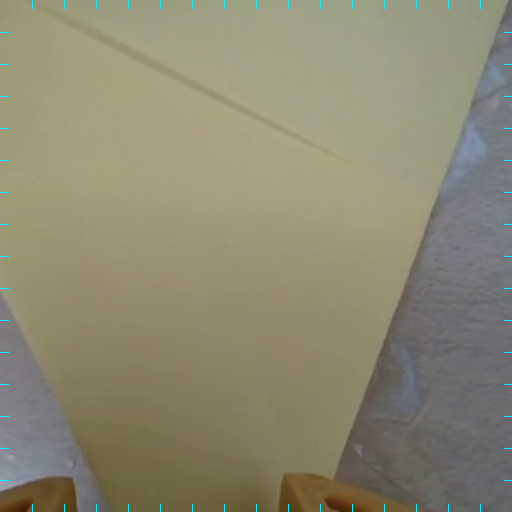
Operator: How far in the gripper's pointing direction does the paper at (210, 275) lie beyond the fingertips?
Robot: 29mm
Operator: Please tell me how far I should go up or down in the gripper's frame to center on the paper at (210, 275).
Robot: up by 26mm
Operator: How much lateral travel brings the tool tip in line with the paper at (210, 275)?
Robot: right by 5mm
